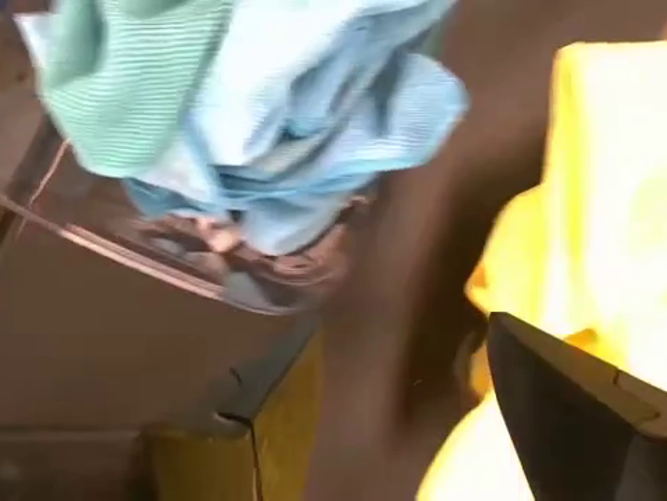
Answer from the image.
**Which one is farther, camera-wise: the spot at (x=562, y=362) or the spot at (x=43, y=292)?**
That would be the spot at (x=43, y=292).

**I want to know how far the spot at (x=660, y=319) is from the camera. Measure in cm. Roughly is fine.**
16 cm or so.

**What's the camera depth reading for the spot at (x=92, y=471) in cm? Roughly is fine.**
The camera is 4 cm from the spot at (x=92, y=471).

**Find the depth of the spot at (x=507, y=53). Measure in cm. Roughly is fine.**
I'd say 30 cm.

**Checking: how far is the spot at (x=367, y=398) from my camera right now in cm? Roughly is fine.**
29 cm from the camera.

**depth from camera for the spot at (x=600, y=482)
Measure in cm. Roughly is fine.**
Somewhere near 6 cm.

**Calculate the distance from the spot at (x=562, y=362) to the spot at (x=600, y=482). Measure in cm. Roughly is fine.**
That's roughly 2 cm.

